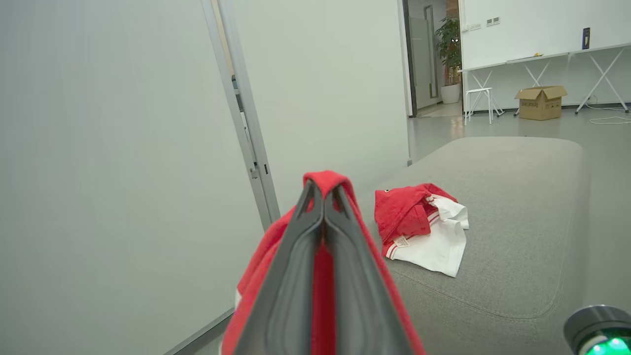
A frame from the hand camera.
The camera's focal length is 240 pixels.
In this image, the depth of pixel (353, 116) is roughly 1113 mm.
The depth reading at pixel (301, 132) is 929 mm.
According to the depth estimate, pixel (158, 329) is 656 mm from the camera.
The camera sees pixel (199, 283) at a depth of 722 mm.
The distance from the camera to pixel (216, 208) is 739 mm.
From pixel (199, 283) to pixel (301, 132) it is 606 mm.
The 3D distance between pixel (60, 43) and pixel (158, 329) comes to 742 mm.
